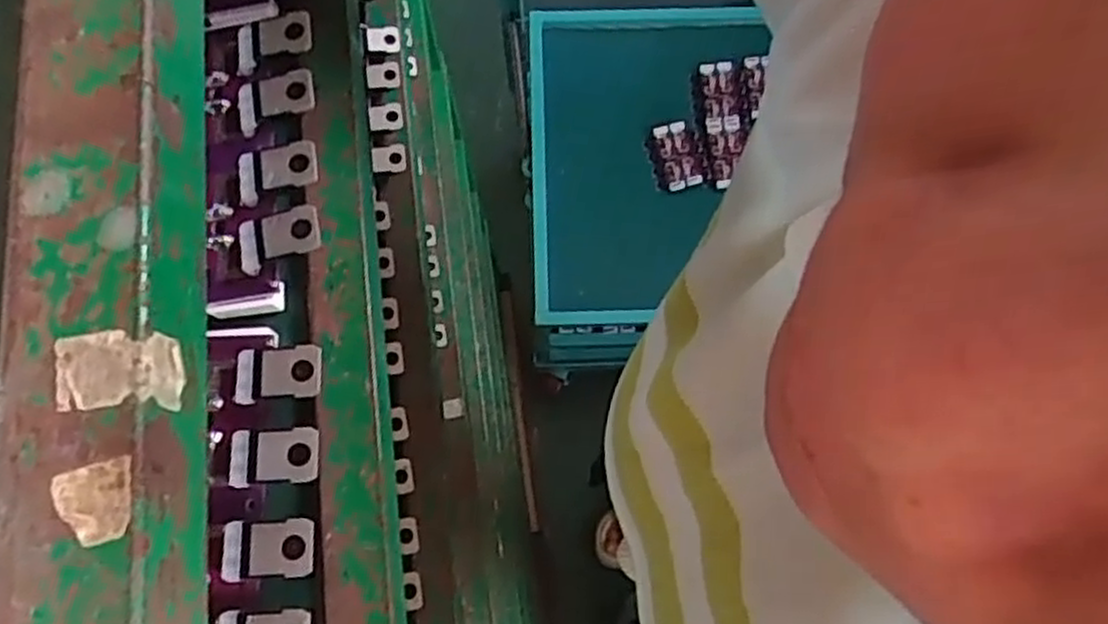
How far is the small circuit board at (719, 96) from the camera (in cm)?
125.2
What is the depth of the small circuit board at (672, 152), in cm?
124.0
